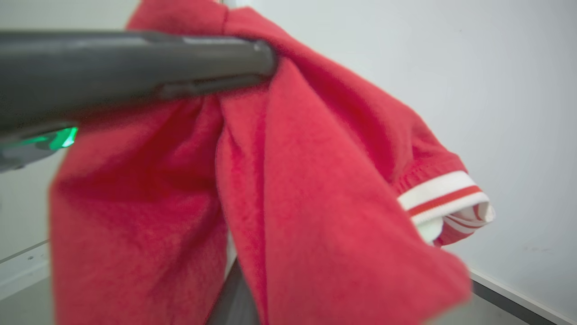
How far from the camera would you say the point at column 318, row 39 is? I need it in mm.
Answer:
Around 643 mm
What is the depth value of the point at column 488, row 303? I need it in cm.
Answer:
Around 52.9 cm
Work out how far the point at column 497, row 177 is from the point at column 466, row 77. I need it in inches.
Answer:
Around 9.1 in
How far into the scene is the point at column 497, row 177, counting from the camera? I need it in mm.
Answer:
Around 476 mm
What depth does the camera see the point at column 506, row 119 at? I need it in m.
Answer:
Around 0.427 m
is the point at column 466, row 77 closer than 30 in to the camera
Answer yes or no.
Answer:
Yes
